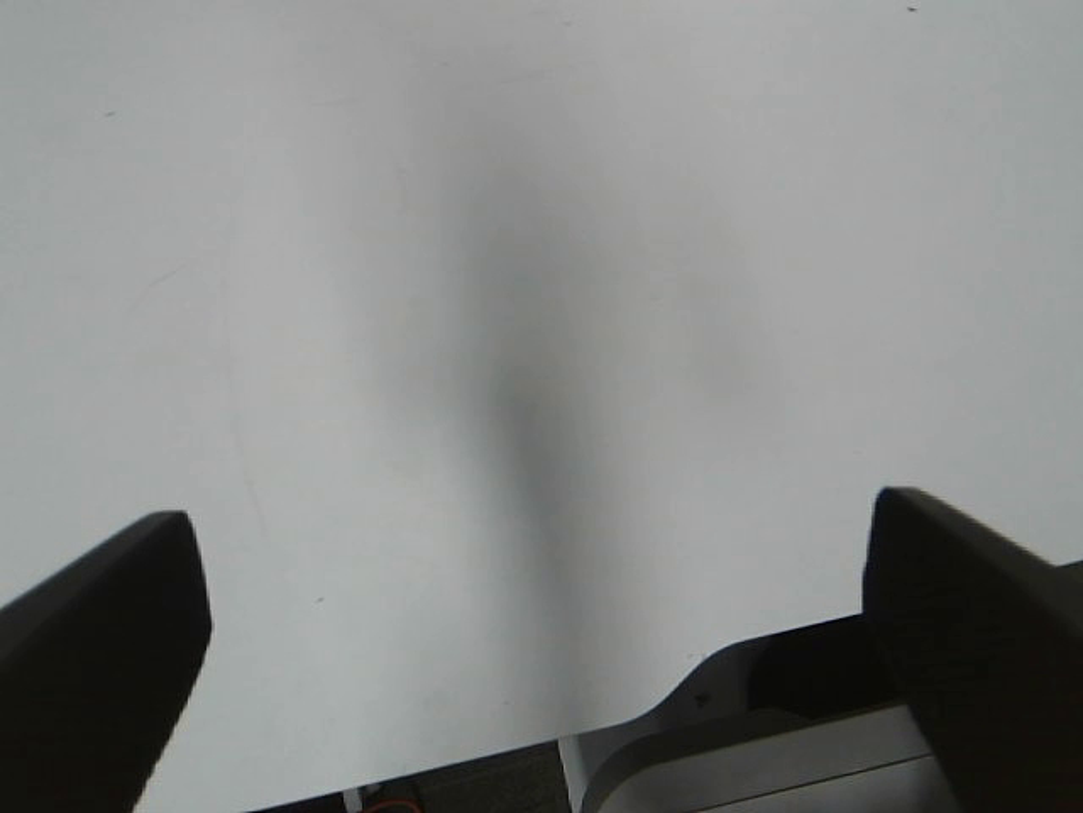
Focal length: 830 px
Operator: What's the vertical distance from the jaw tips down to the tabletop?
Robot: 24.9 cm.
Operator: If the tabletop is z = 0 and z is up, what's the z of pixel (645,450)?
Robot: 0.0 cm.
